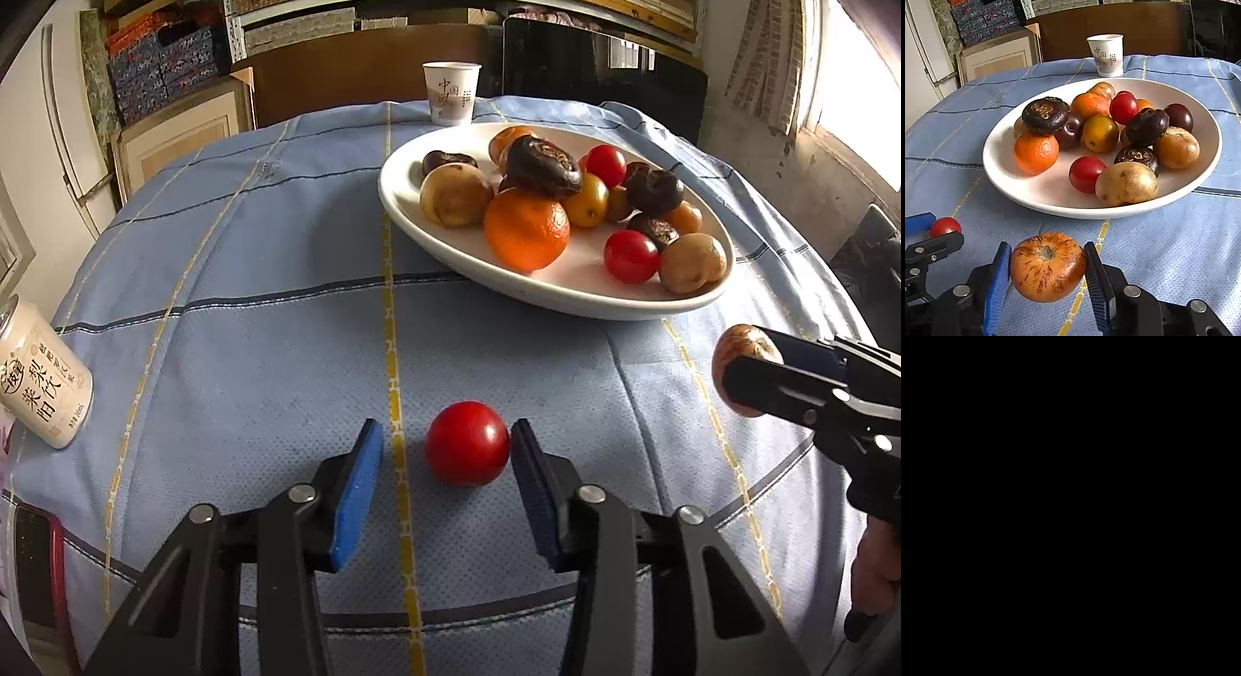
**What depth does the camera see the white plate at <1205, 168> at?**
~6.4 inches

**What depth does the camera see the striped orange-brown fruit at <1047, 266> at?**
~4.1 inches

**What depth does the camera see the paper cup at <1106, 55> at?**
~16.0 inches

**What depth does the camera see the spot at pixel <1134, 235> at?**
~6.6 inches

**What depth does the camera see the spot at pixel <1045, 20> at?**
~44.7 inches

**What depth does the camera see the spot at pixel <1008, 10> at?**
~46.8 inches

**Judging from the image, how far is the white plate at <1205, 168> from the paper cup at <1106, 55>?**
~13.0 inches

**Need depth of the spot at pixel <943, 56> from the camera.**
~51.1 inches

